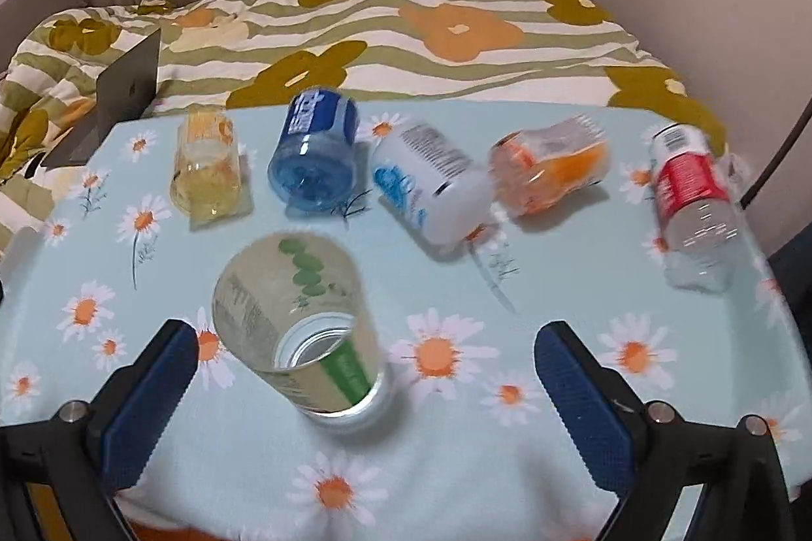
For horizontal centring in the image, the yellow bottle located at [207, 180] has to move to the right.
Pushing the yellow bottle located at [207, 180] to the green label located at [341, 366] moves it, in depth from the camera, closer
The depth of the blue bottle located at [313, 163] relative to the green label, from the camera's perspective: farther.
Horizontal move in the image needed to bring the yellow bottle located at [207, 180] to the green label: right.
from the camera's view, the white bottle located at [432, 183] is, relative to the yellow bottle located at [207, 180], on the right.
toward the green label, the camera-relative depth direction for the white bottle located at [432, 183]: closer
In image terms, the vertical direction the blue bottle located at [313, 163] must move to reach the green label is down.
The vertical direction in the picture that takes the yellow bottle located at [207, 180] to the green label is down.
